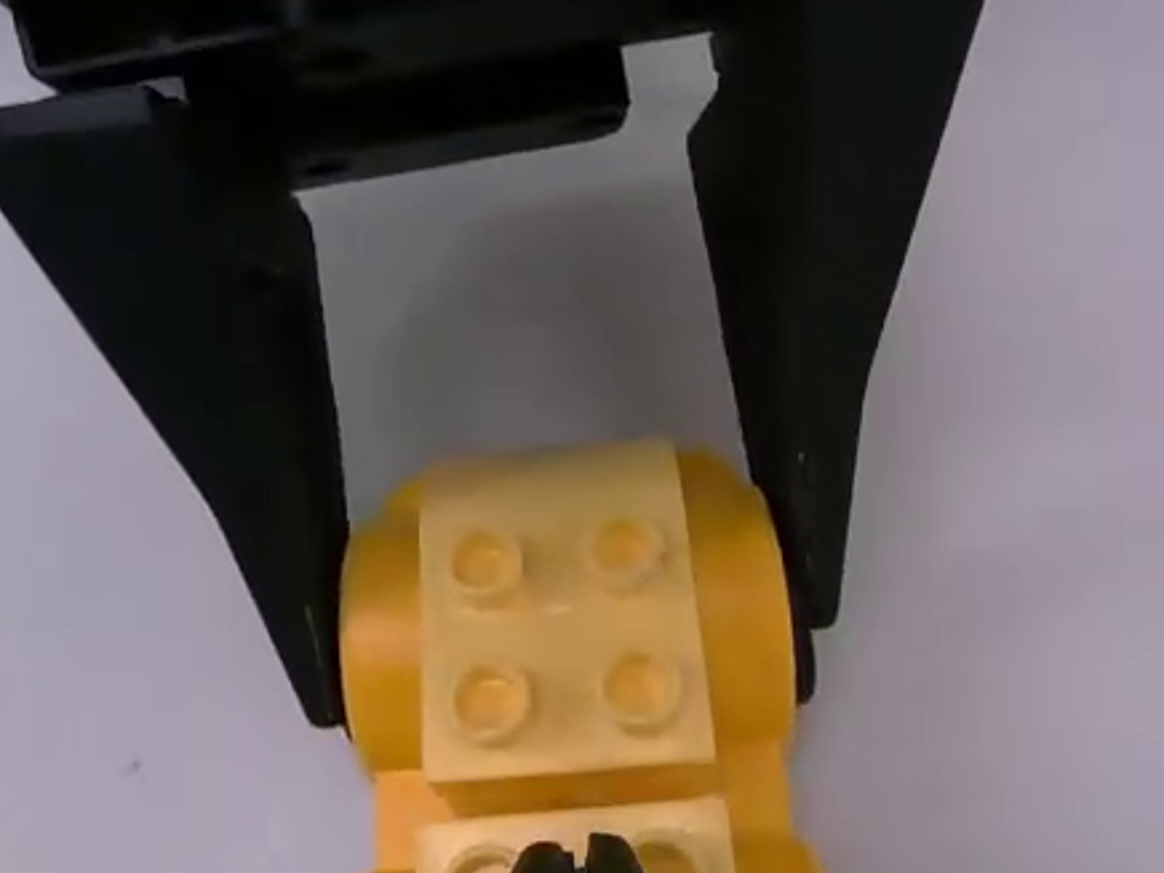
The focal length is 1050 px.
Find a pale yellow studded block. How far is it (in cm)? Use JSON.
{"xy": [559, 612], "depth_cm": 11.7}
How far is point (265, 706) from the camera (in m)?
0.156
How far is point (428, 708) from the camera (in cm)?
11.4
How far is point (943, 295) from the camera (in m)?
0.177
